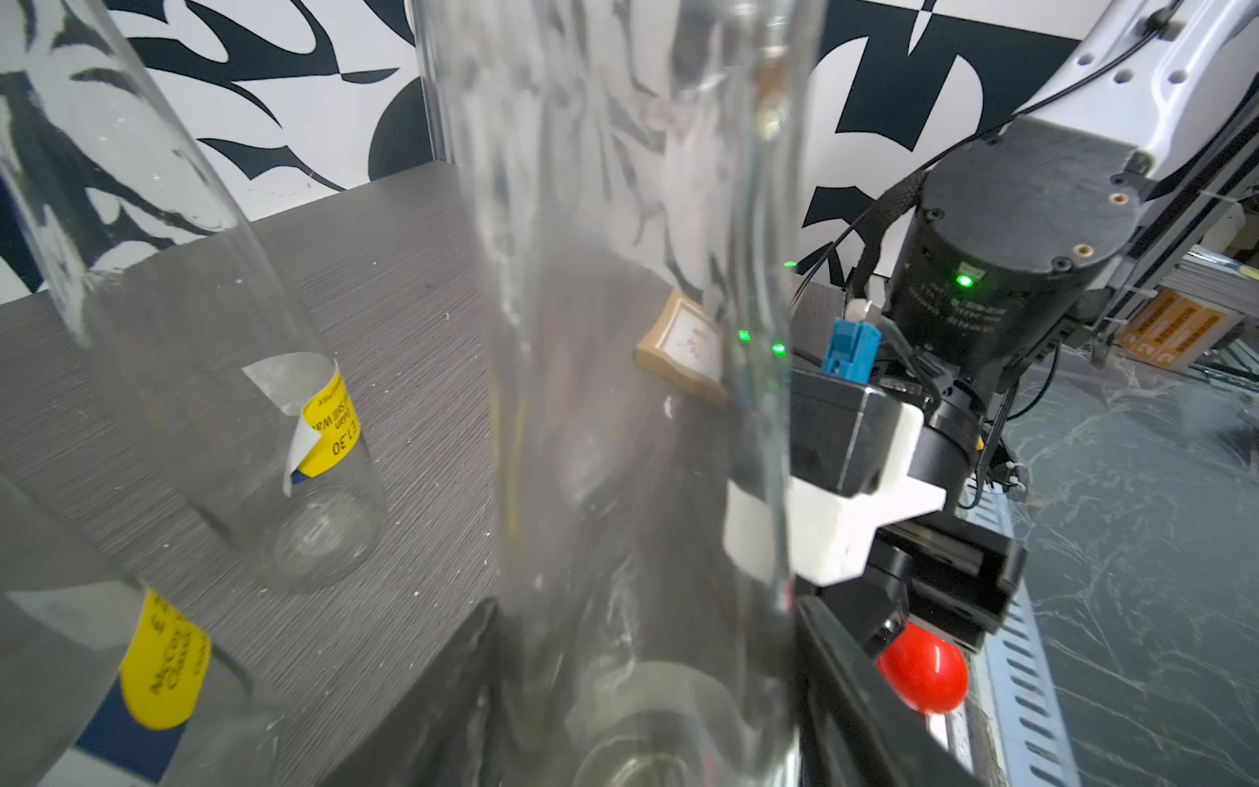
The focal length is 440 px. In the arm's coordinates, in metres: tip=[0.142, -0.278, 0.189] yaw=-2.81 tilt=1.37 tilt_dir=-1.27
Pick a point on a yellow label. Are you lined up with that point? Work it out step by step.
Yellow label: pixel (168, 654)
Spot straight below the gripper: below the image
Offset right in the image ≈ -0.145 m
Offset up in the image ≈ 0.016 m
Image right, in the arm's axes = (cos(yaw), sin(yaw)) = (cos(-2.81), sin(-2.81)) = (-0.946, -0.326)
Image up, in the arm's axes = (-sin(yaw), cos(yaw)) = (0.326, -0.946)
Move = offset right × image right + offset up × image up = -0.145 × (-0.946, -0.326) + 0.016 × (0.326, -0.946) = (0.142, 0.032) m
Target = tip + move = (0.142, -0.278) + (0.142, 0.032) = (0.284, -0.246) m
Distance to move = √(0.142² + 0.032²) = 0.146 m
Lined up (within 0.02 m)? 0.146 ≥ 0.02, so no
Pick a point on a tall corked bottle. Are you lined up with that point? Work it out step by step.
Tall corked bottle: pixel (216, 372)
Spot straight below the gripper: below the image
Offset right in the image ≈ -0.162 m
Offset up in the image ≈ 0.092 m
Image right, in the arm's axes = (cos(yaw), sin(yaw)) = (cos(-2.81), sin(-2.81)) = (-0.946, -0.326)
Image up, in the arm's axes = (-sin(yaw), cos(yaw)) = (0.326, -0.946)
Move = offset right × image right + offset up × image up = -0.162 × (-0.946, -0.326) + 0.092 × (0.326, -0.946) = (0.183, -0.034) m
Target = tip + move = (0.142, -0.278) + (0.183, -0.034) = (0.325, -0.312) m
Distance to move = √(0.183² + (-0.034)²) = 0.186 m
Lined up (within 0.02 m)? 0.186 ≥ 0.02, so no
